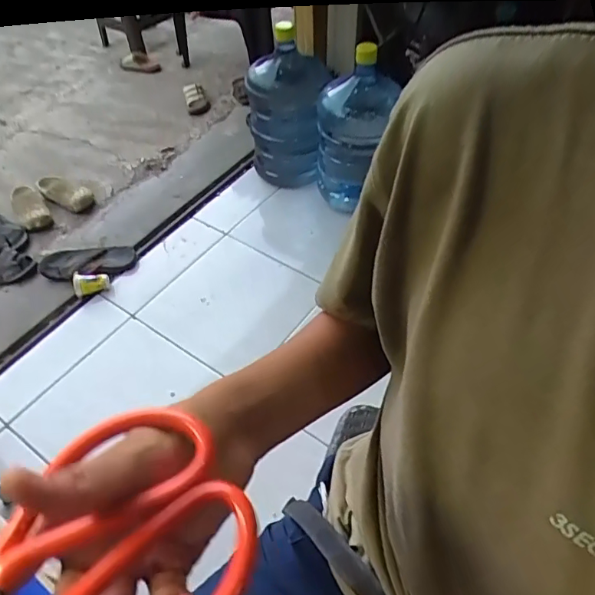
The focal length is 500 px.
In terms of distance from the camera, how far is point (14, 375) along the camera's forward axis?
1.290 metres

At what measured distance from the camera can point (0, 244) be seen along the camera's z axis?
1.669 metres

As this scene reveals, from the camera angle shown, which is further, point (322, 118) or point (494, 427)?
point (322, 118)

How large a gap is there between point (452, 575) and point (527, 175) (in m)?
0.225

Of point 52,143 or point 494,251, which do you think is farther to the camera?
point 52,143

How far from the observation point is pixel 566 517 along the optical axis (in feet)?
0.702

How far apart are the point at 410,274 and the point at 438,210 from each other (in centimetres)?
4.4

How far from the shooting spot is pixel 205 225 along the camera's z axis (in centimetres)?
170.4

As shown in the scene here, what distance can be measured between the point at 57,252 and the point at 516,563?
1682mm

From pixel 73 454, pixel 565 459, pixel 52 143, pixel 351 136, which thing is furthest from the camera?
pixel 52 143

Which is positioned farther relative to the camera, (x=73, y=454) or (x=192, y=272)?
(x=192, y=272)

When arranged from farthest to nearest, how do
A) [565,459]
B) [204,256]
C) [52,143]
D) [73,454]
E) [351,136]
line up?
[52,143], [204,256], [351,136], [73,454], [565,459]

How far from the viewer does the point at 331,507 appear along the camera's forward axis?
0.500m

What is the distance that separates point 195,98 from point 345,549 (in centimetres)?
209.4

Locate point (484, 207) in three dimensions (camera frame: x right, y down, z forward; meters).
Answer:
(0.076, -0.037, 0.205)

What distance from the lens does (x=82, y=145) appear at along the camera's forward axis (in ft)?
7.178

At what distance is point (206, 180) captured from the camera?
6.426 feet

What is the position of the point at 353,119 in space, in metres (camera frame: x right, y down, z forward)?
(0.155, -0.495, 1.406)

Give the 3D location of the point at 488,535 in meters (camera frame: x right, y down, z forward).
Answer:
(0.095, 0.119, 0.252)

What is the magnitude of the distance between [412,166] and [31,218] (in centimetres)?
182.0

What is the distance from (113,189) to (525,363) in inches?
77.40

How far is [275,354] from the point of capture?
1.148 ft

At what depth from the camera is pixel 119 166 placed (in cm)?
204.1
